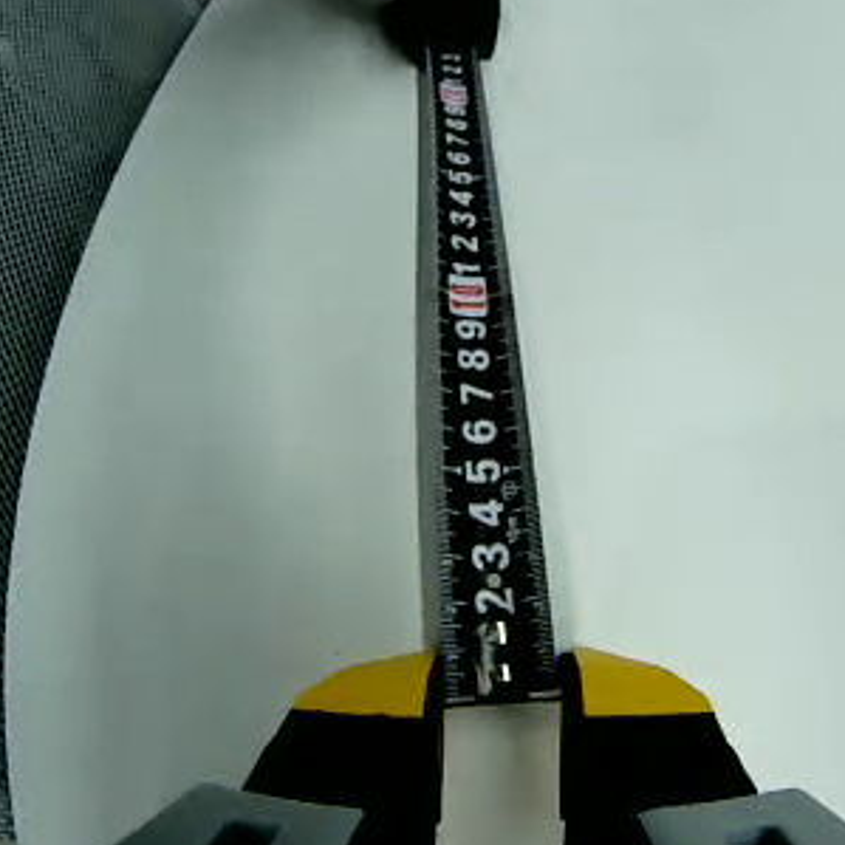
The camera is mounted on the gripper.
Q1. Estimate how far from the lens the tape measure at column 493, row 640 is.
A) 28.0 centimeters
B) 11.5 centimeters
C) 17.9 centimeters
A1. B)

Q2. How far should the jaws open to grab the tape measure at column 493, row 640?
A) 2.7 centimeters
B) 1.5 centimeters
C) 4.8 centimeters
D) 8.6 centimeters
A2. A)

